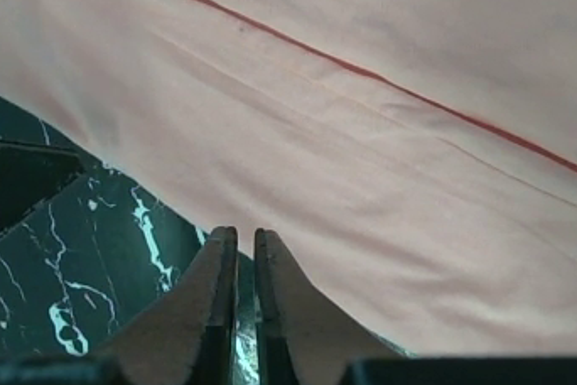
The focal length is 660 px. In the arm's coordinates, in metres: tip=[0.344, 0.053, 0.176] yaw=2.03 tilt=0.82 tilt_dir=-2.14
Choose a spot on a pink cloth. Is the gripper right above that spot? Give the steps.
Pink cloth: at (444, 39)
Going straight down, the gripper lands at: (428, 136)
Gap right in the image ~ 0.005 m
Gap up in the image ~ 0.042 m
Image right, in the arm's axes = (cos(yaw), sin(yaw)) = (cos(2.03), sin(2.03)) = (-0.443, 0.896)
Image up, in the arm's axes = (-sin(yaw), cos(yaw)) = (-0.896, -0.443)
Move = gap right * image right + gap up * image up = 0.005 * (-0.443, 0.896) + 0.042 * (-0.896, -0.443) = (-0.040, -0.014) m
Target = tip + move = (0.344, 0.053) + (-0.040, -0.014) = (0.304, 0.039) m
Length of the move = sqrt((-0.040)**2 + (-0.014)**2) = 0.042 m
Lined up (within 0.02 m)? 0.042 >= 0.02, so no
